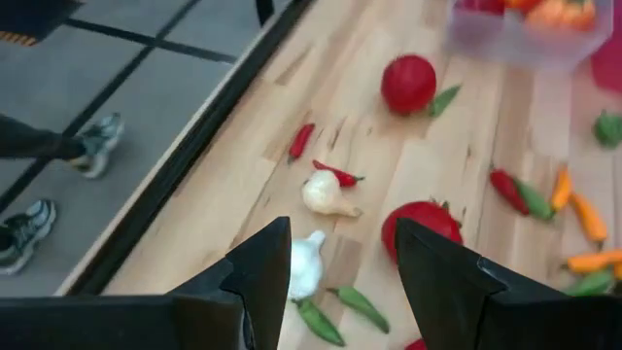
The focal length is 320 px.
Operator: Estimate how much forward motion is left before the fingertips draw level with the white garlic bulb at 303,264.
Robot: Approx. 141 mm.
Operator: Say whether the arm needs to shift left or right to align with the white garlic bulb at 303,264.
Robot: Left.
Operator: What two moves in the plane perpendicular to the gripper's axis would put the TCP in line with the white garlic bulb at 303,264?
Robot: 20 mm to the left and 113 mm down.
